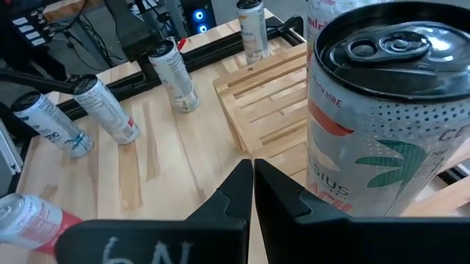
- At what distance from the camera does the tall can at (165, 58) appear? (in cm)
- 43.9 cm.
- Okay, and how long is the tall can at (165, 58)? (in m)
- 0.158 m.
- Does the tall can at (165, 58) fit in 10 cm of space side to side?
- Yes.
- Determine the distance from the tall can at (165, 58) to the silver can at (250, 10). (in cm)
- 19.8 cm.
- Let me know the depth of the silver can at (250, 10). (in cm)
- 48.1 cm.
